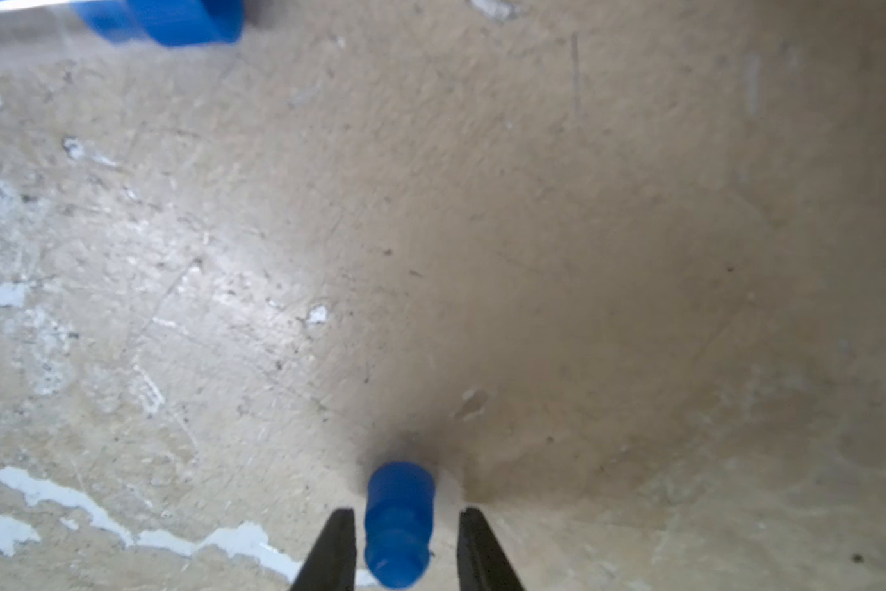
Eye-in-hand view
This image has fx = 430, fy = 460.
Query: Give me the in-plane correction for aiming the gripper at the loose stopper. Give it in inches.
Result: 0.1 inches to the left; 0.2 inches up
